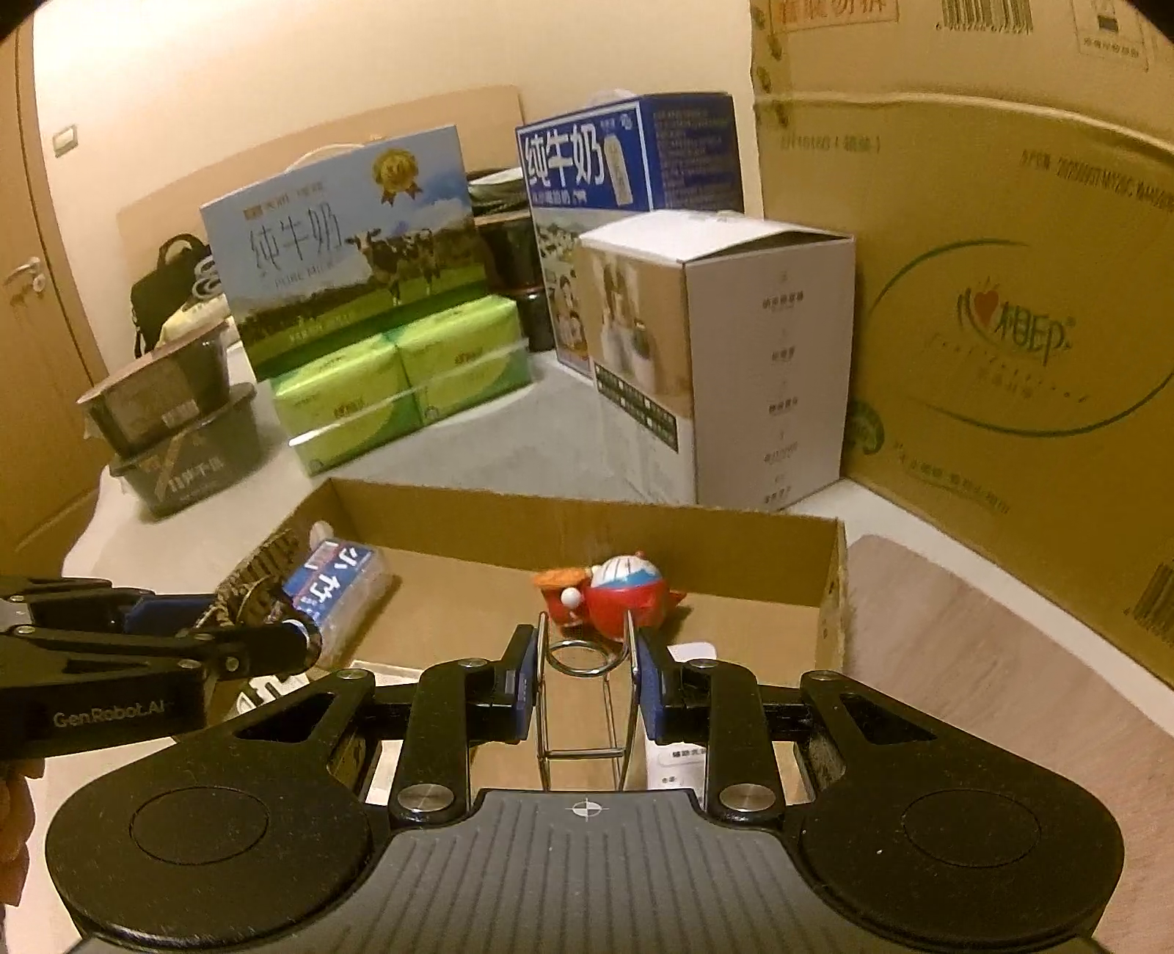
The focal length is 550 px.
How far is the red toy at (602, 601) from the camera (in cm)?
29.5
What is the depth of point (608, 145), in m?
0.359
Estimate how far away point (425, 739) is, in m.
0.071
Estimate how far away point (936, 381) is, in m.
0.277
